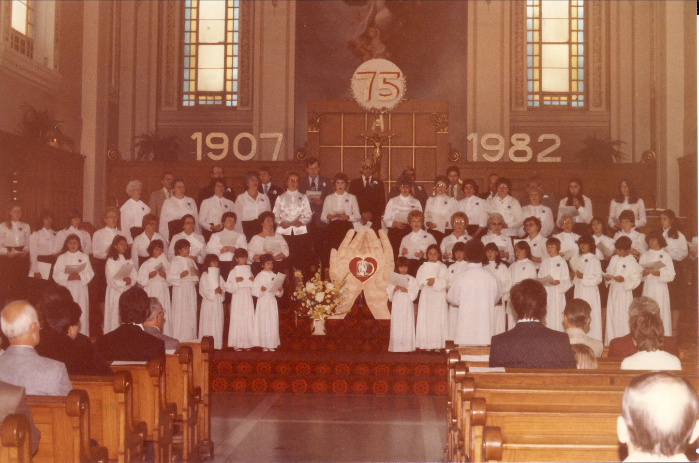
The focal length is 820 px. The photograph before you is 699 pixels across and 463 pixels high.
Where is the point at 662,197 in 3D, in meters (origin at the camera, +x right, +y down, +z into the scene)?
(6.01, -0.66, 15.67)

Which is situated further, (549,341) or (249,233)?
(249,233)

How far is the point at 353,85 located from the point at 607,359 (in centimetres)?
1087

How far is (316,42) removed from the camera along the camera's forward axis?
1811 centimetres

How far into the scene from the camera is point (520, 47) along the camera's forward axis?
59.1ft

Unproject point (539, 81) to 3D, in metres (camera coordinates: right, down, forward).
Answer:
(4.26, -3.36, 18.31)

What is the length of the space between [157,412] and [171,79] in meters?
14.1

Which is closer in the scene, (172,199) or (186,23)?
(172,199)

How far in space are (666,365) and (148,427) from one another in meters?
3.19

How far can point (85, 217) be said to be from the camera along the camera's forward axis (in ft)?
49.9

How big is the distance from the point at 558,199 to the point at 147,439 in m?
11.9

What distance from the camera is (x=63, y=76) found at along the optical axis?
47.6 ft

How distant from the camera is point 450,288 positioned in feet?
29.8

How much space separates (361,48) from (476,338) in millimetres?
10420

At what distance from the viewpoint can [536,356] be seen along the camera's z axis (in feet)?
16.7

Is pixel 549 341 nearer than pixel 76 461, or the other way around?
pixel 76 461

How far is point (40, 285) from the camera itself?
32.4 ft

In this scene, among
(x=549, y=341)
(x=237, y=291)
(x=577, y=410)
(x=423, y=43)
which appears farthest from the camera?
(x=423, y=43)

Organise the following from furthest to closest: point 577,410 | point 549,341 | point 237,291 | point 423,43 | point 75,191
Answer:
point 423,43
point 75,191
point 237,291
point 549,341
point 577,410

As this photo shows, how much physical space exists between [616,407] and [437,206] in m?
8.20

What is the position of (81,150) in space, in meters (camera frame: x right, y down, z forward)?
(-5.00, -1.51, 15.24)

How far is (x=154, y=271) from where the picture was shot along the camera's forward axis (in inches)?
413

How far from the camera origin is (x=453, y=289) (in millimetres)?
8570
